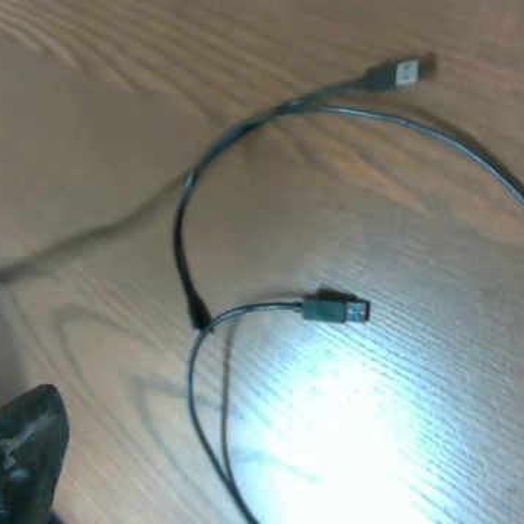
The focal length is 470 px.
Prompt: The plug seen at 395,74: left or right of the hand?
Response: right

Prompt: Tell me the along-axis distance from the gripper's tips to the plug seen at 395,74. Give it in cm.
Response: approximately 24 cm

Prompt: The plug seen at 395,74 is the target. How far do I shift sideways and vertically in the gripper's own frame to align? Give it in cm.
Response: right by 6 cm and up by 5 cm

